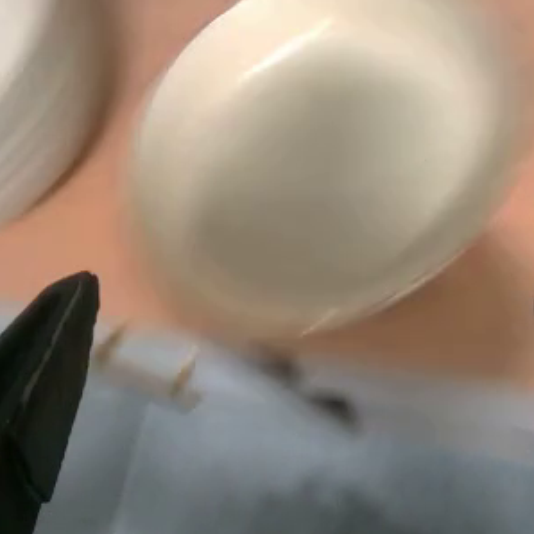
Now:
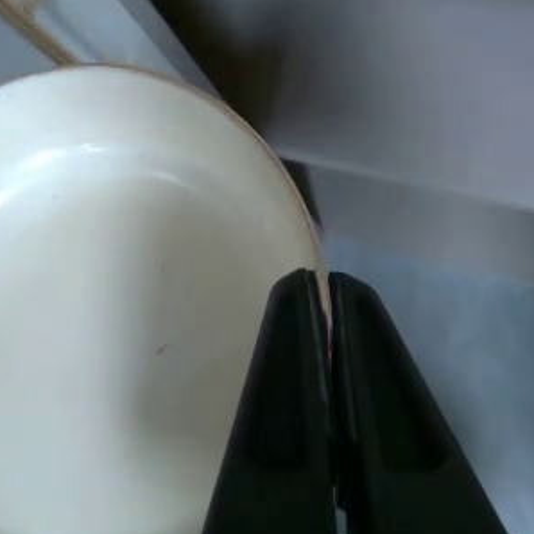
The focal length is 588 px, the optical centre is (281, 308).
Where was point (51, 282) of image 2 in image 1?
out of view
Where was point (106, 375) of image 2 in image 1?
out of view
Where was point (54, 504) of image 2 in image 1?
out of view
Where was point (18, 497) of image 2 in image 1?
out of view
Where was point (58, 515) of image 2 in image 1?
out of view
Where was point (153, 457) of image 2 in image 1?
out of view
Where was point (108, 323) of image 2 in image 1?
out of view
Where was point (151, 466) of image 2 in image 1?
out of view
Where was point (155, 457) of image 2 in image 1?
out of view
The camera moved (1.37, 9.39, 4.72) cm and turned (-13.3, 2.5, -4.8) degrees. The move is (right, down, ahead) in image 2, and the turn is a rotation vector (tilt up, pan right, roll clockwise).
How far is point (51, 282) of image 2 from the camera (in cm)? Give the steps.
Same point in image 1: out of view, so can't triangulate
Estimated depth ≈ 17.6 cm
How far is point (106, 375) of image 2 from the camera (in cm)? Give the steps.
Same point in image 1: out of view, so can't triangulate
Estimated depth ≈ 16.9 cm
